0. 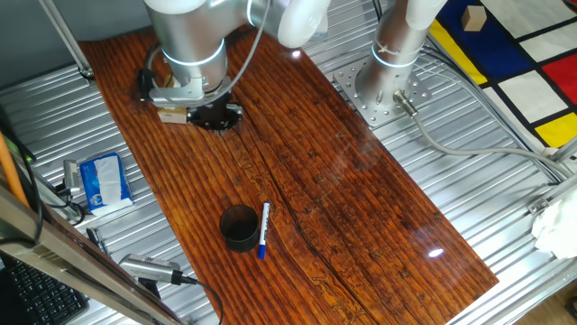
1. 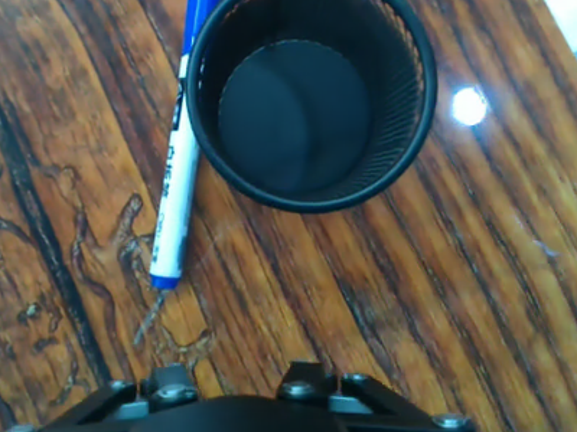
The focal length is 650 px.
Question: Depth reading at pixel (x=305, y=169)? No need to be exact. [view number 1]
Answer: 13 inches

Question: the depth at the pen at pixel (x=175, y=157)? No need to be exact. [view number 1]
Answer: 12 inches

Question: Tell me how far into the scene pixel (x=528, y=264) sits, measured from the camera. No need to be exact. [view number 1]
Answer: 13 inches

